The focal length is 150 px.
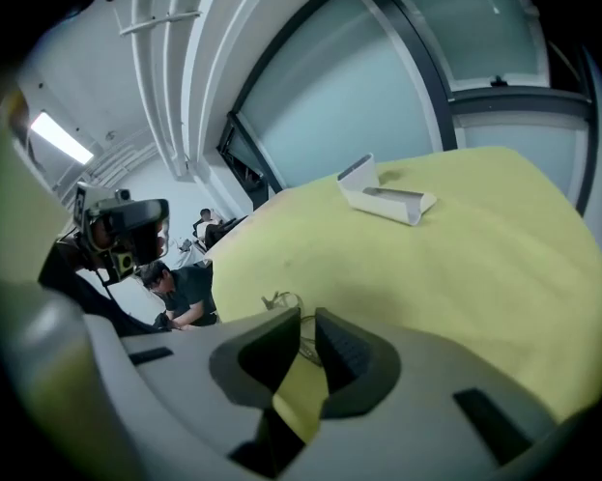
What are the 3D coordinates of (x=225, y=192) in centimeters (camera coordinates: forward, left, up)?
(225.4, 128.9, 80.7)

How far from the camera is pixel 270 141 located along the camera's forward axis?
132.9 cm

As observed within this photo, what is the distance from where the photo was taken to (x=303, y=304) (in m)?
0.208

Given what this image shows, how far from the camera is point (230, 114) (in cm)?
122.7

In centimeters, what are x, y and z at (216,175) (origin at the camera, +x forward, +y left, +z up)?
(202.7, 135.3, 103.4)

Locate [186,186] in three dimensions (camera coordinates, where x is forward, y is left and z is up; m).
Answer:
(2.366, 2.298, 1.046)

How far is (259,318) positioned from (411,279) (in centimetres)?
17.1

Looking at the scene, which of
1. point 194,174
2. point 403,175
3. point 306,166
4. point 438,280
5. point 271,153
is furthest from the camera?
point 194,174

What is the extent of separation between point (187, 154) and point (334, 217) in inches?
110.74

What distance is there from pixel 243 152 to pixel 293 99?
123.4cm

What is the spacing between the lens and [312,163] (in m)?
1.220

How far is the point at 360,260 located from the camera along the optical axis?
215 millimetres

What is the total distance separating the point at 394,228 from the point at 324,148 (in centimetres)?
107.9

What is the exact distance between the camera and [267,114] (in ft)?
3.553

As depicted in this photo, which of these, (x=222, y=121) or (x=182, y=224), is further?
(x=182, y=224)

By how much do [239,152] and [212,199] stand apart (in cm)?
117.9

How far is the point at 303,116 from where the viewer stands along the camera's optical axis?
91.2 centimetres

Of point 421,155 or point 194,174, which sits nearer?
point 421,155

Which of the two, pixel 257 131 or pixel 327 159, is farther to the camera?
pixel 257 131

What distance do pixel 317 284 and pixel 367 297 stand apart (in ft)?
0.271

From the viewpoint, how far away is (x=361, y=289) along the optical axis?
0.582ft

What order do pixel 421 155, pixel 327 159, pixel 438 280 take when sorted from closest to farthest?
pixel 438 280 → pixel 421 155 → pixel 327 159

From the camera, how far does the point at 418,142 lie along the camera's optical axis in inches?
22.81
